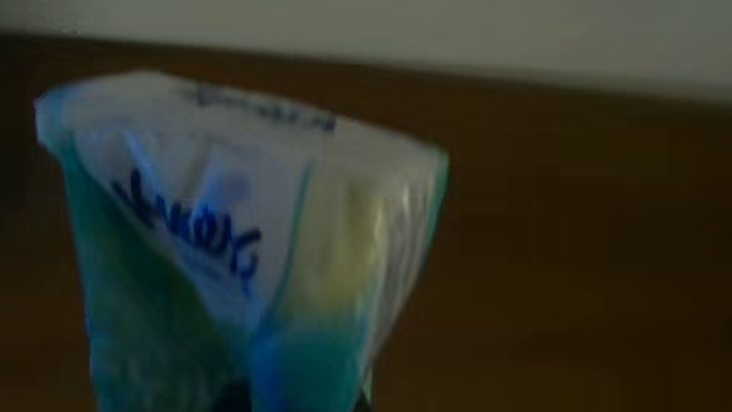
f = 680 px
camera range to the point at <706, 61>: 33.0 centimetres.
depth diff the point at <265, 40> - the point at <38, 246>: 4.9 centimetres.
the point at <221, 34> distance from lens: 24.4 centimetres.
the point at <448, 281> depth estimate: 24.9 centimetres.
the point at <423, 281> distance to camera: 24.6 centimetres.
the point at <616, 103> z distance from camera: 30.5 centimetres.
